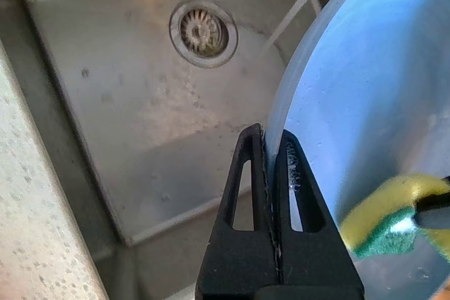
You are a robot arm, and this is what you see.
**Width across the drain strainer, please. (in millimetres)**
118 millimetres

**What distance separates the drain strainer from the camera, in millimetres?**
527 millimetres

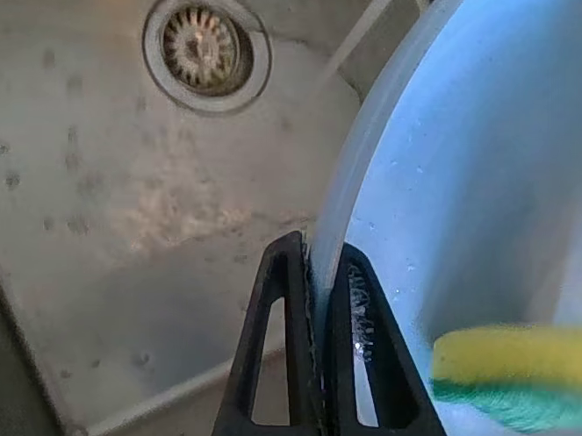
**What distance separates the drain strainer at (205, 46) from the camera, in millimetres?**
511 millimetres

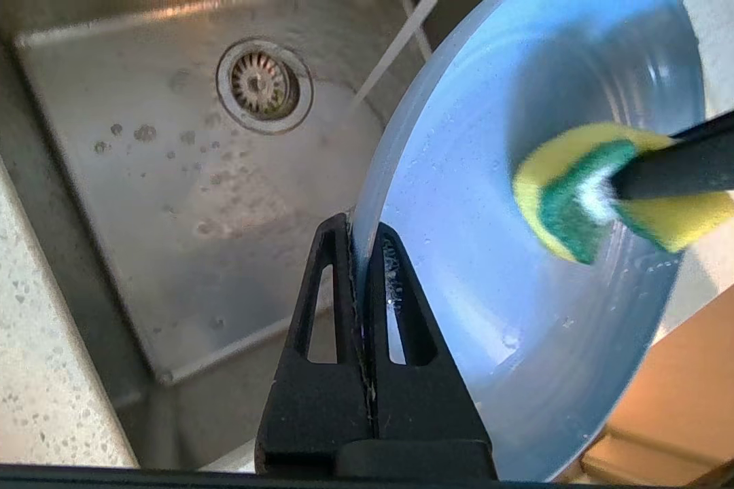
**What distance separates the drain strainer at (263, 75) from the camera, in millimetres?**
526 millimetres

